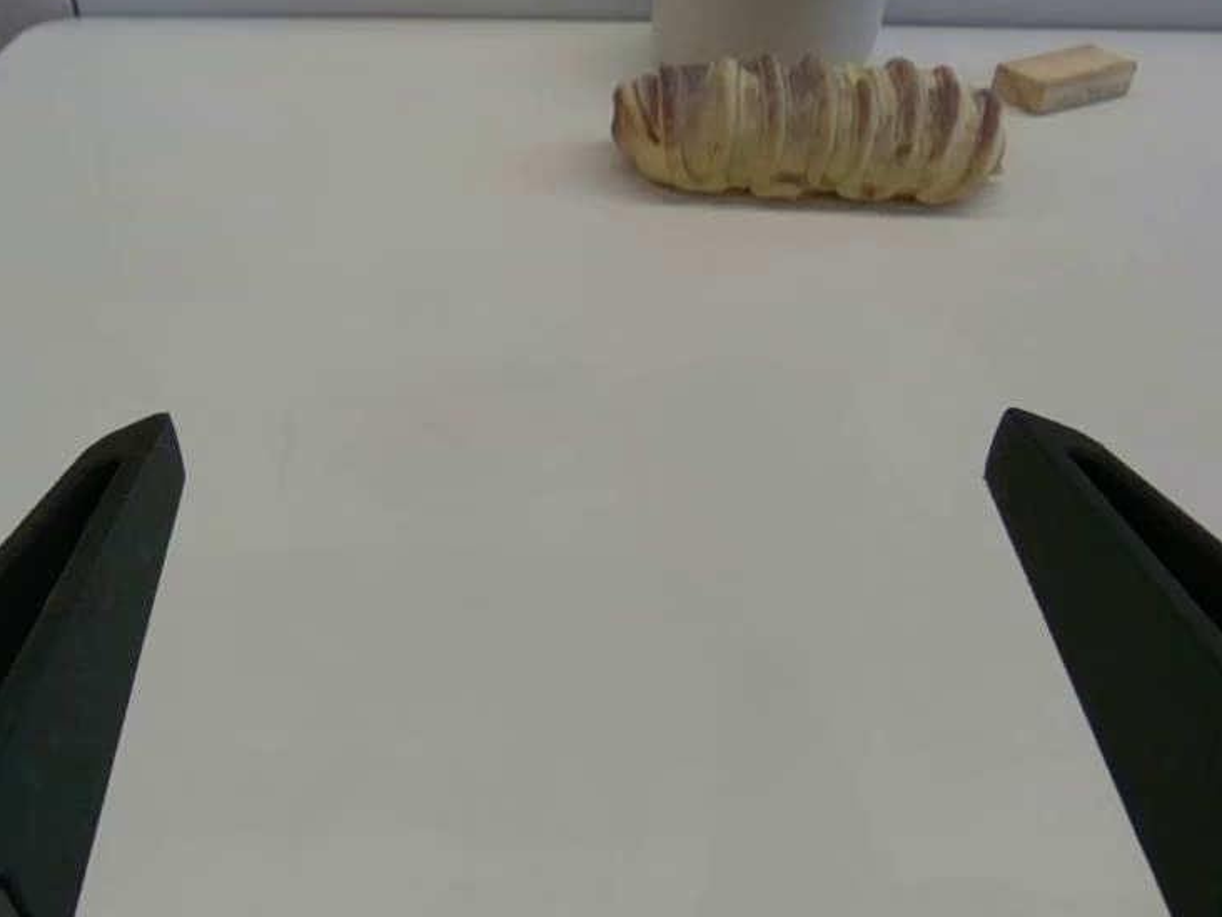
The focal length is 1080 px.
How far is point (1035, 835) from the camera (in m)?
0.22
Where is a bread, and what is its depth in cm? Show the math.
Position in the image: (855, 131)
Endpoints: (613, 122), (1002, 133)
Size in pixels = √((1002 - 613)² + (133 - 122)²) = 389 px
Physical size ≈ 14.7 cm
Distance from the camera = focal length × physical size / size in pixels = 1080 × 14.7 / 389 = 40.8 cm
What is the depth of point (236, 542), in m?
0.28
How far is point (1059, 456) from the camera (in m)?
0.11
